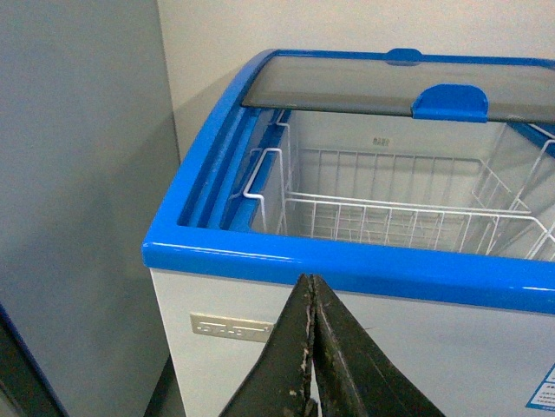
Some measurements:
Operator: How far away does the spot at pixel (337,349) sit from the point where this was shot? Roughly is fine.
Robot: Maybe 7 centimeters.
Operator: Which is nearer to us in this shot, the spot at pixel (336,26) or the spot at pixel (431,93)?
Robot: I'd say the spot at pixel (431,93).
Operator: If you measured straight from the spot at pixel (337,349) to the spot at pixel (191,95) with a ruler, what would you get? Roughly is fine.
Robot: Somewhere around 79 centimeters.
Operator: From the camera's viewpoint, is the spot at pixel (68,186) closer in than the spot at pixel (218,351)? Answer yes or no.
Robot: No.
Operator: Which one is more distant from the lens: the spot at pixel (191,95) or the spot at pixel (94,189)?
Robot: The spot at pixel (191,95), by depth.
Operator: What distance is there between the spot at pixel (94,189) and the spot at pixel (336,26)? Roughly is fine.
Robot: That's roughly 54 centimeters.
